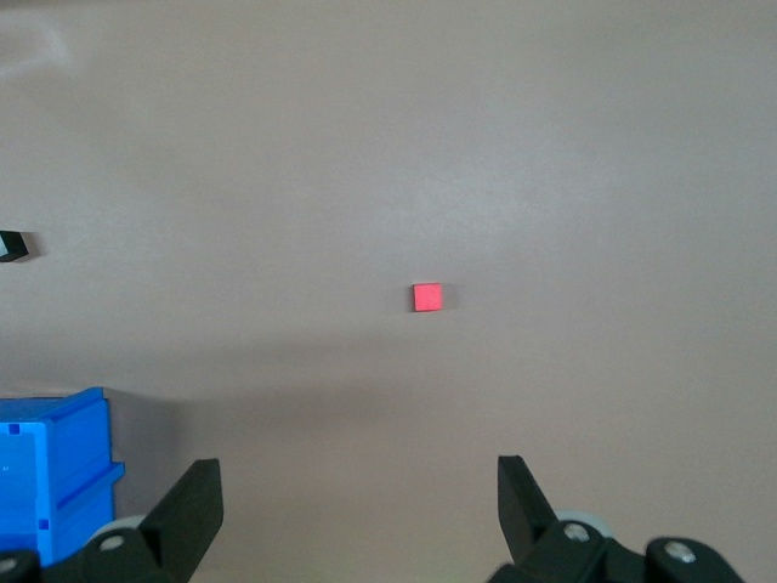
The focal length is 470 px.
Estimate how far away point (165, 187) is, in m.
0.668
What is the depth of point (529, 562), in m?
0.095
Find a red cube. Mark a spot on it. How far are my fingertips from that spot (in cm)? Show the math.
Where the fingertips would meet: pixel (360, 464), depth ~ 16.4 cm
Red cube: pixel (427, 296), depth ~ 63.7 cm
Ahead = object depth - fingertip depth = 63.7 - 16.4 = 47.3 cm
Right of the fingertips ~ 6.0 cm
Down from the fingertips ~ -5.5 cm
Straight-line distance = sqrt(ahead**2 + right**2 + down**2) = sqrt(47.3**2 + 6.0**2 + (-5.5)**2) = 48.0 cm
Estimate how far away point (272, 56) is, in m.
0.649
